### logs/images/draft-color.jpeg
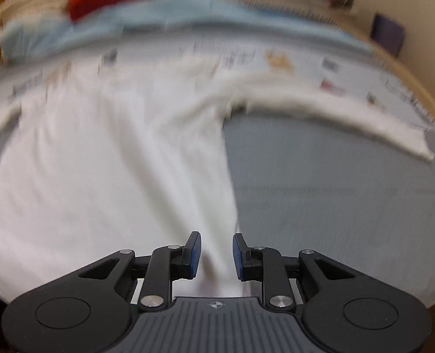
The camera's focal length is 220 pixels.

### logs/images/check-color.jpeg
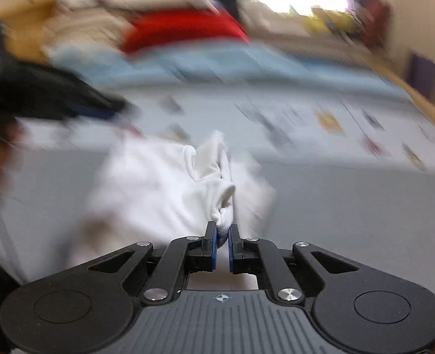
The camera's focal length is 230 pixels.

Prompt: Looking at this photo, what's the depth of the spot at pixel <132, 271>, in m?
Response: 0.069 m

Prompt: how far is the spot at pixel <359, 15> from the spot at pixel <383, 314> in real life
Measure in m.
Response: 2.069 m

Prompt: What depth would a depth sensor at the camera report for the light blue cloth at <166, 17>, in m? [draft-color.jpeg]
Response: 0.639 m

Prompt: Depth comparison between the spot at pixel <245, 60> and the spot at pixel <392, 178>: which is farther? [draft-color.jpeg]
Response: the spot at pixel <245, 60>

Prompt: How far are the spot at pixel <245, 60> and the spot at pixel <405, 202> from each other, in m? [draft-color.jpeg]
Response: 0.452 m

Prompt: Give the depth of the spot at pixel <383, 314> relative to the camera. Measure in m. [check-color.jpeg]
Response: 0.040 m

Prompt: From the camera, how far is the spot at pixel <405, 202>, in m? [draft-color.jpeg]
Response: 0.251 m

